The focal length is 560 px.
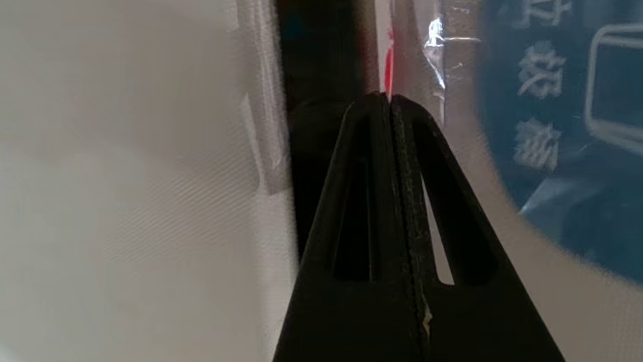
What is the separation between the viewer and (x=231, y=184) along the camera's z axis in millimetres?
183

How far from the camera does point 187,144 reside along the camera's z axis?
185mm

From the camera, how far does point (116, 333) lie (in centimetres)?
28.7

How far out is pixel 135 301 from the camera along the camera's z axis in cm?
25.8

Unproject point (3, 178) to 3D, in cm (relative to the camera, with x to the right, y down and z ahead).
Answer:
(-16.1, -0.2, 29.1)

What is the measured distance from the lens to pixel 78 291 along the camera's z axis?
294 mm

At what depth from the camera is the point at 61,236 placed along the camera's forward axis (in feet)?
0.91

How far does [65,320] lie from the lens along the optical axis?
32.3cm

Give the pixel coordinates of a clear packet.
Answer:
(428, 18)

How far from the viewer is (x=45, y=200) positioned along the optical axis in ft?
0.89

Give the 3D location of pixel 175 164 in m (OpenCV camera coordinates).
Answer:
(-0.049, -0.006, 0.193)
